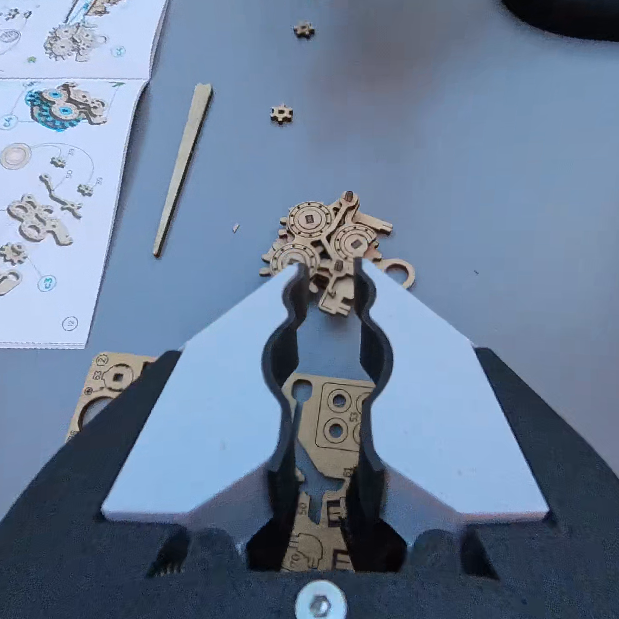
**What's the depth to point (114,350)?**
Around 18.4 centimetres

**i need the depth for point (146,183)**
Around 21.6 centimetres

**Not the pixel distance, the real one: how far is point (184,196) from point (294,510)?**
Around 14.7 centimetres

**Compute the depth of point (440,407) in camera coordinates.**
Around 8.0 centimetres

